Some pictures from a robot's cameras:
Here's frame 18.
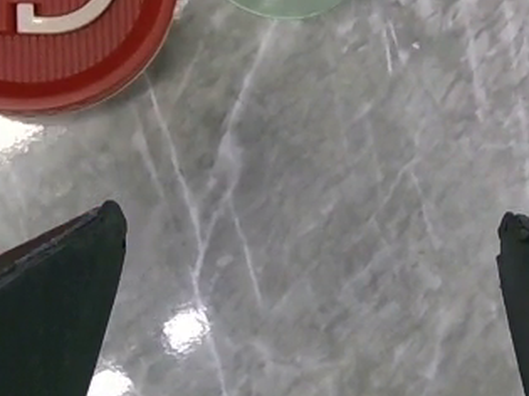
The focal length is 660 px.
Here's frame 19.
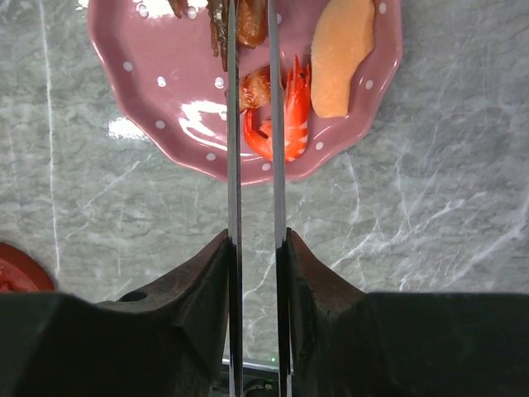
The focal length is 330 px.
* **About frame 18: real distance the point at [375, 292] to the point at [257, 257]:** 7.0 centimeters.
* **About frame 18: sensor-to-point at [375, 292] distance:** 36.2 centimeters.
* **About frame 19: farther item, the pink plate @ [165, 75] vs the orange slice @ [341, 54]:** The pink plate.
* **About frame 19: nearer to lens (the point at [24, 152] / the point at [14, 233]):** The point at [24, 152].
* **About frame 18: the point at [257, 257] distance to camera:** 34.5 centimeters.
